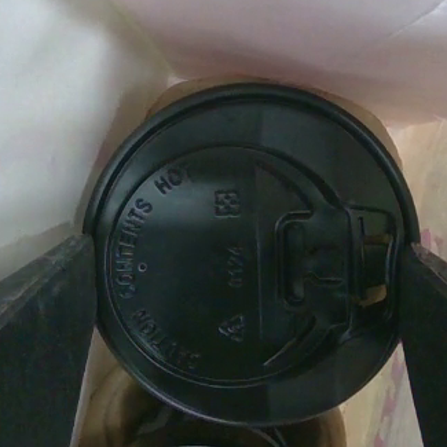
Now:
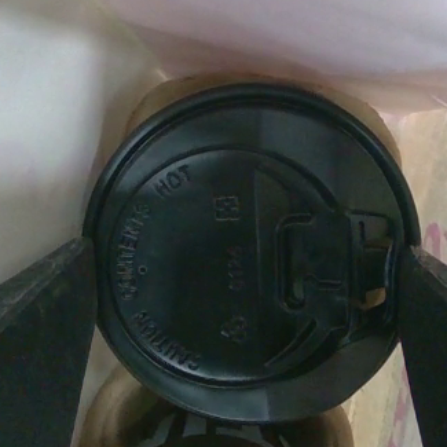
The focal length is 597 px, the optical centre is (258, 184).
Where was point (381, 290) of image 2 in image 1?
moved
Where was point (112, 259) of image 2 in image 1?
moved
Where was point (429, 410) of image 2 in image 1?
on the gripper
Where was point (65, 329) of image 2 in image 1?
on the gripper
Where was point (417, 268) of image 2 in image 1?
on the gripper
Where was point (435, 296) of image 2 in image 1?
on the gripper
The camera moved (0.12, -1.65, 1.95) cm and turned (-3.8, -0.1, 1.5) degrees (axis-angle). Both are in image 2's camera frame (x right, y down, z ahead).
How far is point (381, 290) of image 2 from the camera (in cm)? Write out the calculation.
Same point in image 1: it moved, so can't triangulate
Estimated depth ≈ 14.0 cm
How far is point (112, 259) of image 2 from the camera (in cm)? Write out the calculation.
Same point in image 1: it moved, so can't triangulate
Estimated depth ≈ 14.3 cm
